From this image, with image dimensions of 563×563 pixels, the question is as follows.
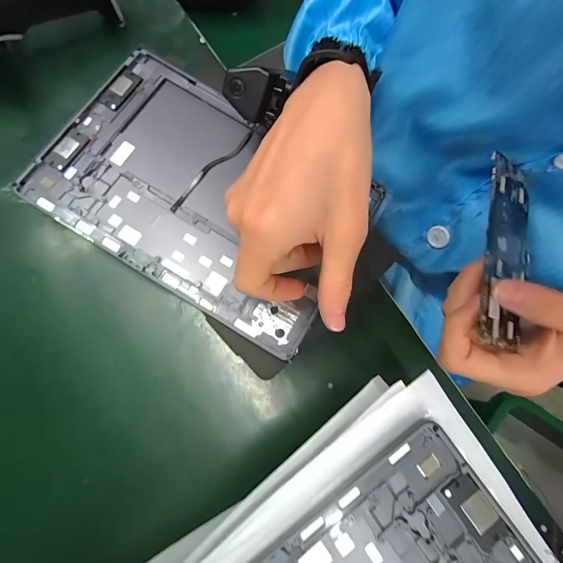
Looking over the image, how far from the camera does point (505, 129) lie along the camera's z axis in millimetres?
203

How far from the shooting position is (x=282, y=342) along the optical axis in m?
0.246

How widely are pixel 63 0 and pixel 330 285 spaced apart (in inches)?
13.63

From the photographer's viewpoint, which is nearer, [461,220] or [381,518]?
[381,518]

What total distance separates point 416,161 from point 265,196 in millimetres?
166

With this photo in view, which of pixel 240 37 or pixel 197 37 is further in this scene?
pixel 240 37

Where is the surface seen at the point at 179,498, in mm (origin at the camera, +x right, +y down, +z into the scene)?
(-81, 173, 252)

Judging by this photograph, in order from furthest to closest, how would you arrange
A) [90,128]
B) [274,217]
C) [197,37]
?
[197,37]
[90,128]
[274,217]

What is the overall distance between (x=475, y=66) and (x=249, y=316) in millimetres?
221

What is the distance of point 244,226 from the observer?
0.170m

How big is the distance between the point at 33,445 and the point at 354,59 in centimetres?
37.5

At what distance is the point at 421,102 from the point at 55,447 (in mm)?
391

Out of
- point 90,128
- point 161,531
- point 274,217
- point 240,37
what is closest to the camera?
point 274,217

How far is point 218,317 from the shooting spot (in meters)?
0.241

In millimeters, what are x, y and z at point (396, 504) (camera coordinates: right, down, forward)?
(63, 123, 175)

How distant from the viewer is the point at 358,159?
17.5 centimetres

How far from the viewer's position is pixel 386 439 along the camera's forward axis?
182 mm

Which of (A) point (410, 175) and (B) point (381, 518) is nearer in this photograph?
(B) point (381, 518)

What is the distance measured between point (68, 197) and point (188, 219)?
96mm

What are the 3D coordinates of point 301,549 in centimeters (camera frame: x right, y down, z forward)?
(1.1, 14.2, 16.8)

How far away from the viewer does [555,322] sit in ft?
0.595

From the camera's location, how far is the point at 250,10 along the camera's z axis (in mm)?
609

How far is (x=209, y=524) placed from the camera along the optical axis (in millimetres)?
227
